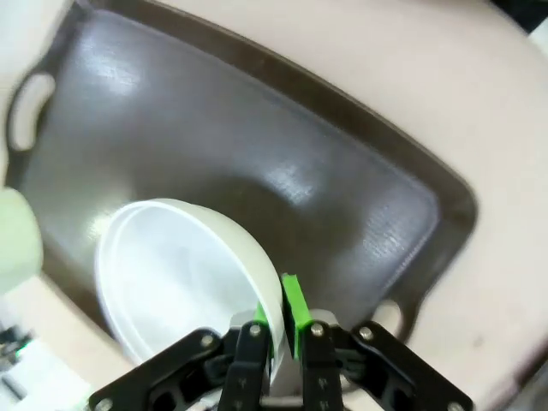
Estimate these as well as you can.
Judge whether the spot at (414, 323) lies more than 15 centimetres away from the camera.
[A] Yes
[B] No
Answer:
A
distance the spot at (58, 304) and the spot at (67, 383)
[A] 37.6 centimetres
[B] 25.8 centimetres
[C] 54.9 centimetres
Answer:
B
How far apart are the spot at (360, 206) and the spot at (44, 184) in real space, point to point?
[A] 107.0 centimetres
[B] 30.5 centimetres
[C] 200.6 centimetres
[D] 57.1 centimetres
Answer:
B
If you stretched a string from the spot at (317, 224) straight to the spot at (470, 66), how long would it be?
[A] 83.3 centimetres
[B] 49.0 centimetres
[C] 28.8 centimetres
[D] 16.9 centimetres
Answer:
D
